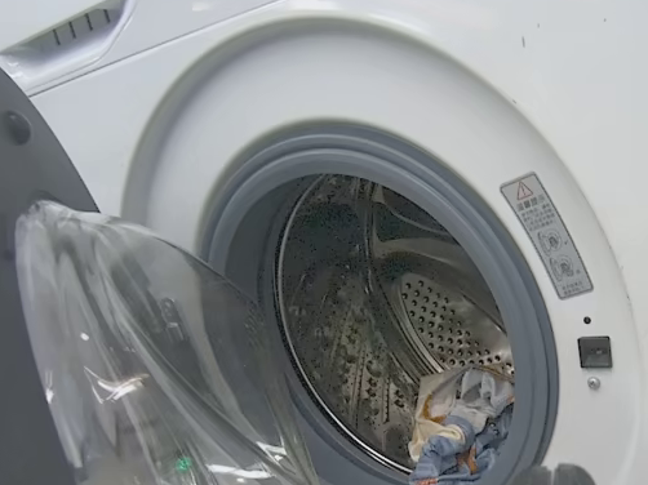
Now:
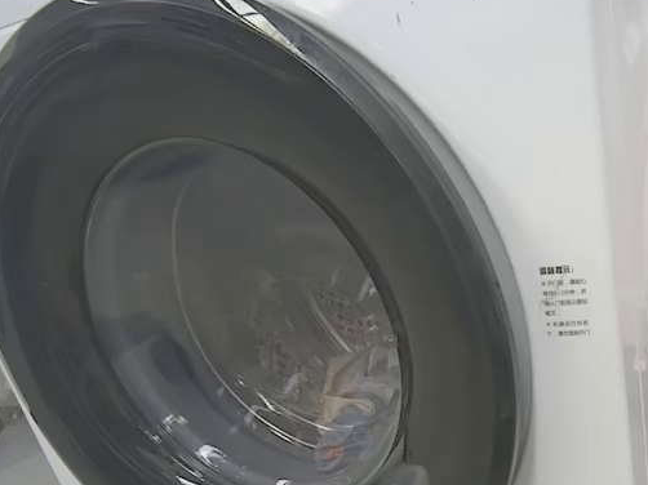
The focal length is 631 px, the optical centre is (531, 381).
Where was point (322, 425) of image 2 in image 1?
[414, 450]
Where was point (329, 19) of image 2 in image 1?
[449, 44]
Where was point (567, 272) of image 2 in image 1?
out of view
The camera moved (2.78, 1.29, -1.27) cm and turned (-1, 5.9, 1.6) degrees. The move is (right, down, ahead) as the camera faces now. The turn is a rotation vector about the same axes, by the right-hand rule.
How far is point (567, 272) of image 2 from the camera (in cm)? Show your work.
Same point in image 1: out of view, so can't triangulate
Depth ≈ 37.1 cm
